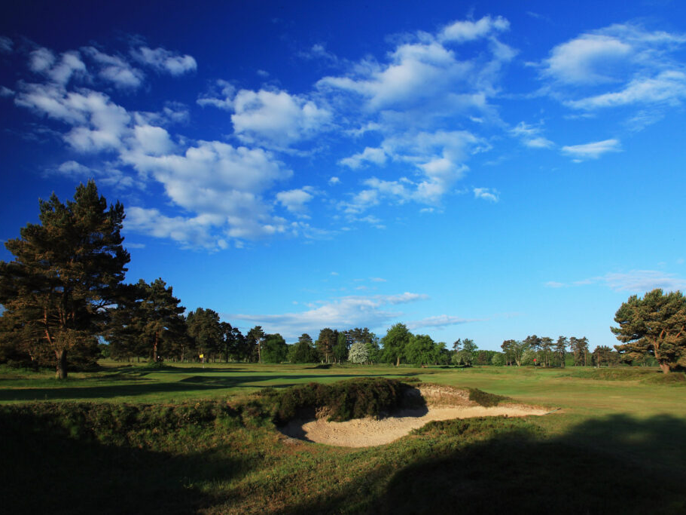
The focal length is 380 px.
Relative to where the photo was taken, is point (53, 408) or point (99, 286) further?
point (99, 286)

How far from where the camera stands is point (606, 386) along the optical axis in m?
33.0

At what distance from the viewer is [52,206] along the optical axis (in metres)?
32.9

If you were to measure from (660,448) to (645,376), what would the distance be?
1474 inches

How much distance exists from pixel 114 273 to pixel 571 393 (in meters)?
37.5

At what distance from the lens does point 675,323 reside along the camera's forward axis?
1826 inches

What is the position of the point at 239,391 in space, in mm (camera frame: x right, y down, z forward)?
(-5732, 7456, 21376)

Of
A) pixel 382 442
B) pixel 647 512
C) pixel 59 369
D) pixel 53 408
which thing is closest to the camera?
pixel 647 512

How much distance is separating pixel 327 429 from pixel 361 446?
221 centimetres

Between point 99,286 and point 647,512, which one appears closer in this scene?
point 647,512

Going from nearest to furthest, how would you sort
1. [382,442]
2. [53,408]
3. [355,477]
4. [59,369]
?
[355,477] < [53,408] < [382,442] < [59,369]

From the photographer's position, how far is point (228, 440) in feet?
46.8

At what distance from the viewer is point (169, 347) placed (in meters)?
73.7

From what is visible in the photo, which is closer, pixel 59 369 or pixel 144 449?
pixel 144 449

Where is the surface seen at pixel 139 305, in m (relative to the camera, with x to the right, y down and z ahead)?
(-18.35, 4.31, 35.19)

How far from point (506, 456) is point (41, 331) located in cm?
3498

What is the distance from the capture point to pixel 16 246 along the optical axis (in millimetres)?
31211

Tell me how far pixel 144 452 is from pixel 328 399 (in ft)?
29.9

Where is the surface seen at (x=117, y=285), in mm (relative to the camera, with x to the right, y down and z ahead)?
(-18601, 2316, 32166)

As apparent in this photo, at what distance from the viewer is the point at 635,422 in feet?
44.2

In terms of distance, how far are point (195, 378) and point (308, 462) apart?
72.8 feet

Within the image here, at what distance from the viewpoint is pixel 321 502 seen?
9178mm

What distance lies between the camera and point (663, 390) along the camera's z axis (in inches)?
1082
